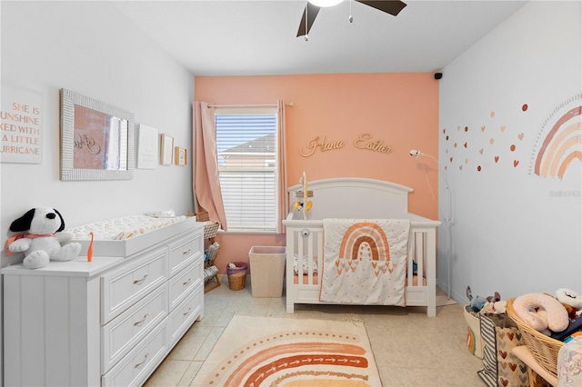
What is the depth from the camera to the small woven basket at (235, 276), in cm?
326.2
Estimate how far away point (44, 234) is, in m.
1.421
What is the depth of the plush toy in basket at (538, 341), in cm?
133.7
